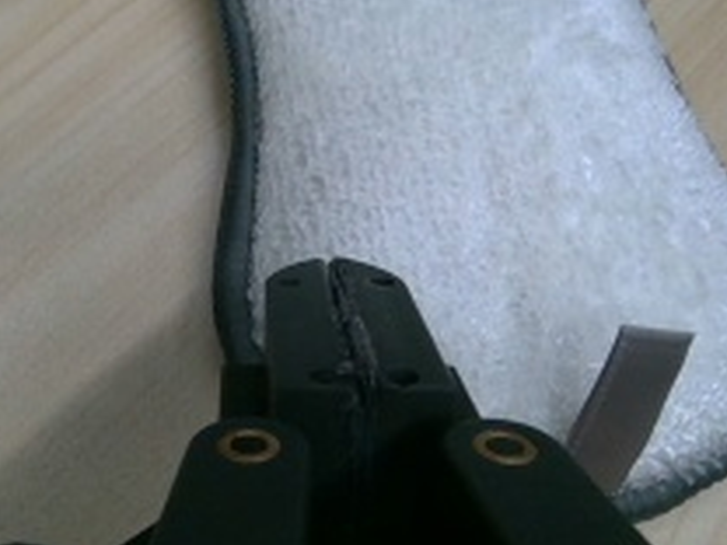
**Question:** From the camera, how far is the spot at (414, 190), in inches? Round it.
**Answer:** 5

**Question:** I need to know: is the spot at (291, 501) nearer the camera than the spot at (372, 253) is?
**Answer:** Yes.

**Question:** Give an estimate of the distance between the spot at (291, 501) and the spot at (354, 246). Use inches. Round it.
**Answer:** 2

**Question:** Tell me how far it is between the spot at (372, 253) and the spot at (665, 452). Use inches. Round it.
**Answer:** 2

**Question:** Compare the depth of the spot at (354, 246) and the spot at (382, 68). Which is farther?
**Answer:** spot at (382, 68)

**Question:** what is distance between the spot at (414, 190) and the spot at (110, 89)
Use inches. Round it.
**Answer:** 2

